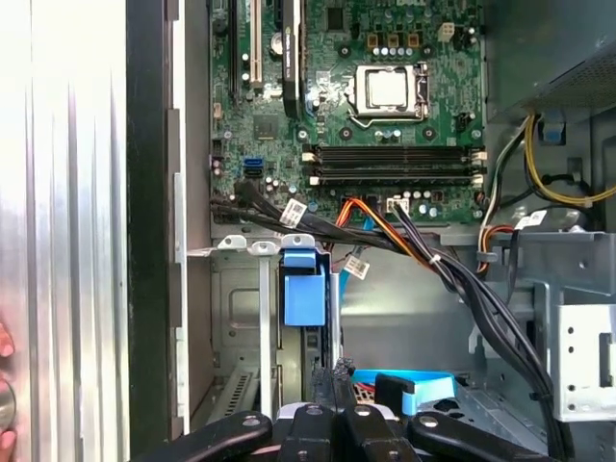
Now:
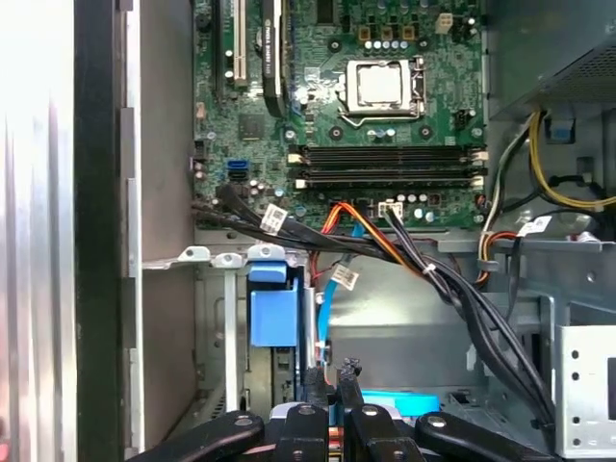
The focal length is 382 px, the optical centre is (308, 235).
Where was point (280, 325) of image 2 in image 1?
[310, 307]
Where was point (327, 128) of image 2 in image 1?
[337, 129]
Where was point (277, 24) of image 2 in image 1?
[296, 32]
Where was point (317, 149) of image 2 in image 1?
[328, 148]
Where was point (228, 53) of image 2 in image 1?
[244, 57]
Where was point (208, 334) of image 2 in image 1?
[223, 324]
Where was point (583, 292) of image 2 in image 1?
[576, 277]
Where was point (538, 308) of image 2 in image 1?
[532, 297]
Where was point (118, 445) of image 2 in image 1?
[167, 414]
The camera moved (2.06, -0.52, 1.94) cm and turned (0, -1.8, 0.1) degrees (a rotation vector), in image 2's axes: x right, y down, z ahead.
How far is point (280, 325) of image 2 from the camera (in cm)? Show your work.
Same point in image 1: (310, 307)
Lens distortion: small
Without the rotation = (310, 307) rotated by (0, 1.8, -0.1) degrees = (322, 307)
Shift in x = 322 - 280 = 42 px
Pixels from centre = 322 - 308 = 14 px
Depth = (focal length * move right - pixels from centre * move ahead) / shift = (382 * 2.06 - 14 * 1.94) / 42 = (786.92 - 27.16) / 42 = 759.76 / 42 = 18.1 cm
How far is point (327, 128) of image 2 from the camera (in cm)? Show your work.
Same point in image 1: (337, 129)
Lens distortion: small
Without the rotation = (337, 129) rotated by (0, 1.8, -0.1) degrees = (349, 129)
Shift in x = 349 - 327 = 22 px
Pixels from centre = 349 - 308 = 41 px
Depth = (focal length * move right - pixels from centre * move ahead) / shift = (382 * 2.06 - 41 * 1.94) / 22 = (786.92 - 79.54) / 22 = 707.38 / 22 = 32.2 cm
